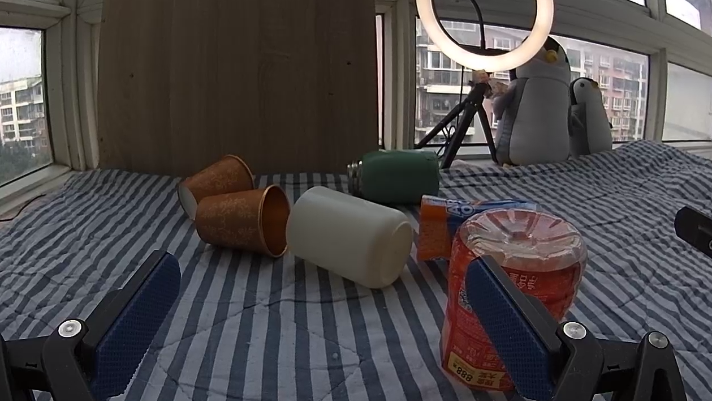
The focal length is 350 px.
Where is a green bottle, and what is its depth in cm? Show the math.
Pixel: (385, 176)
Edges: (349, 178), (439, 176)
Span in pixels = sqrt((439 - 349)^2 + (178 - 176)^2) = 90 px
Actual span: about 12.4 cm
Distance = focal length * actual span / span in pixels = 350 * 12.4 / 90 = 48.2 cm
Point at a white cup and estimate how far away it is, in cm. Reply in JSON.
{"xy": [357, 238], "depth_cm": 27.3}
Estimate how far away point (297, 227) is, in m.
0.308
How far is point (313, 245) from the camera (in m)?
0.300
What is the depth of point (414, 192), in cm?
45.7
